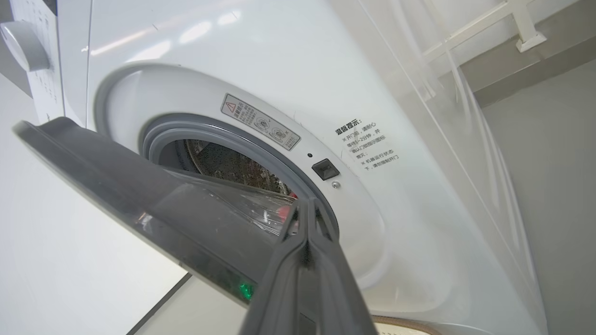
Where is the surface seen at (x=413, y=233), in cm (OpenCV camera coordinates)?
(11.6, 6.7, 23.1)

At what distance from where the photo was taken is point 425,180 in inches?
7.30

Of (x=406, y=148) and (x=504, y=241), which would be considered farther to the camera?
(x=504, y=241)

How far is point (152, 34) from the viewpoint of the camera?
191 millimetres

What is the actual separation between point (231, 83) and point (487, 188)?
12.51 inches

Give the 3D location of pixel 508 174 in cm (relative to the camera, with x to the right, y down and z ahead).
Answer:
(55.4, 1.6, 59.7)

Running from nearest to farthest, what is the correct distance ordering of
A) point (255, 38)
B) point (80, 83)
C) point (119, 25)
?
point (255, 38), point (119, 25), point (80, 83)

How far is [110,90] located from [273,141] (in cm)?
20.7

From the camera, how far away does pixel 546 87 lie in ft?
2.37

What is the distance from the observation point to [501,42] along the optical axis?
924mm

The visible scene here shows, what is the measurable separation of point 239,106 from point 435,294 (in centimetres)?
33.7

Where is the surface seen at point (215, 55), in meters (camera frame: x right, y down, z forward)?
(-0.062, -0.084, 0.183)

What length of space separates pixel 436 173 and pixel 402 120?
5.3 centimetres

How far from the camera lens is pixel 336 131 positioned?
18.7cm

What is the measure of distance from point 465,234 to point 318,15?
216 millimetres

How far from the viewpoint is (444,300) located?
0.30 meters

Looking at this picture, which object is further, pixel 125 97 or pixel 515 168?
pixel 515 168

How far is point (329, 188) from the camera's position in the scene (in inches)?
10.25

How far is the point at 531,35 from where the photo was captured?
0.80m

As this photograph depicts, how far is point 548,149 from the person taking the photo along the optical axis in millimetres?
577

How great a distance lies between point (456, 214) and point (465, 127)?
165mm

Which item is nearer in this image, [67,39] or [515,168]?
[67,39]

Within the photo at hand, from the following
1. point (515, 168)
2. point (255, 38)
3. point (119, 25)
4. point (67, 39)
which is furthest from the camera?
point (515, 168)
